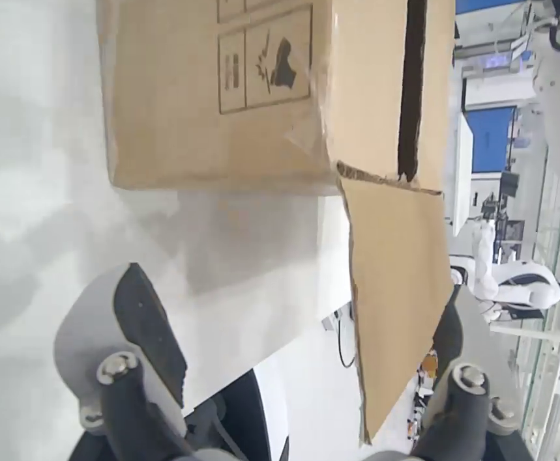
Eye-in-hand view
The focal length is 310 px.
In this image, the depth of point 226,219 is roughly 30.5 cm.
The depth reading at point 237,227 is 31.9 cm.
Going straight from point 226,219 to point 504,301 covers 191.3 cm.
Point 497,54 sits 496.6 cm from the camera.
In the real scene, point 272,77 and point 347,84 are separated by 3.0 cm, point to point.
